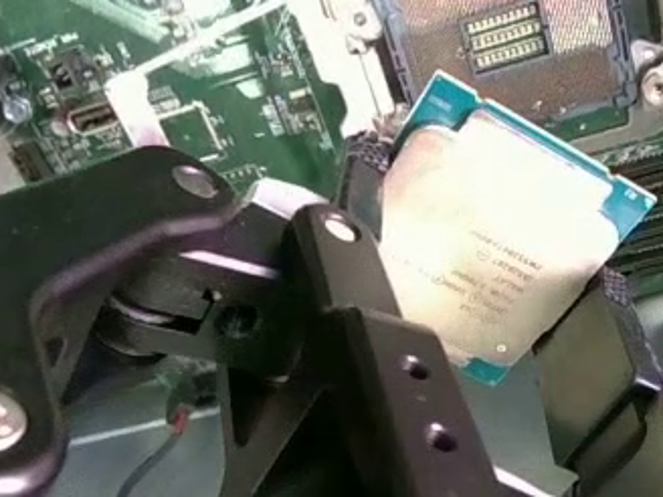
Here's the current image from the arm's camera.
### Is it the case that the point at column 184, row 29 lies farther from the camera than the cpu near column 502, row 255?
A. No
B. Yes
B.

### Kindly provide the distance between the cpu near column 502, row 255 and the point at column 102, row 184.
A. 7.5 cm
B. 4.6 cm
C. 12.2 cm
A.

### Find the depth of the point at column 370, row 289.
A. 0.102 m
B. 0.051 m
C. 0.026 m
A.

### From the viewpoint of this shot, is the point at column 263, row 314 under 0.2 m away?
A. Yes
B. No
A.

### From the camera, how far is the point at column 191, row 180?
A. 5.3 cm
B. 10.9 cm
B.

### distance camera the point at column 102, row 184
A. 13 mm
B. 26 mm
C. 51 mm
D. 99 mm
D.

